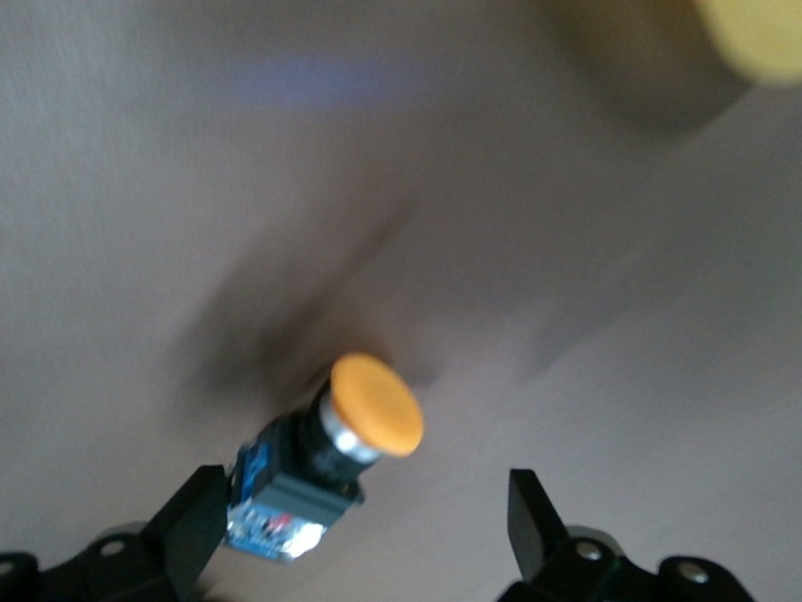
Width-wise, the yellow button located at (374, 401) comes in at 3.8cm.
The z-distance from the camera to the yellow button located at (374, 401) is 15.5cm.
